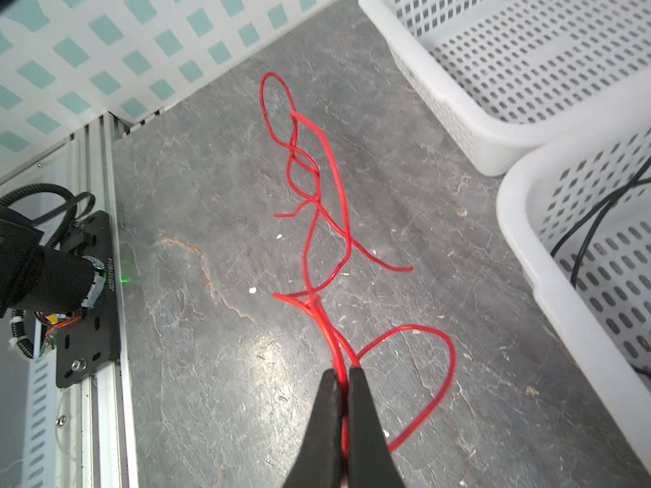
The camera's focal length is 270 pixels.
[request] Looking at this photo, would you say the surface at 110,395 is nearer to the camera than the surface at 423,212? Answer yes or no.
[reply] no
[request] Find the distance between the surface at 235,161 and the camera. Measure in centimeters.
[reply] 36.6 cm
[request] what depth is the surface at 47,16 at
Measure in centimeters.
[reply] 38.2 cm
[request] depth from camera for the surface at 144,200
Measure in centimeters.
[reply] 39.3 cm
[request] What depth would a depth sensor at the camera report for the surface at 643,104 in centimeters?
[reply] 13.9 cm
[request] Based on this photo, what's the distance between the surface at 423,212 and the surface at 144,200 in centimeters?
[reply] 36.9 cm
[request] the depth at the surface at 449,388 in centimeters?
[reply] 21.1 cm
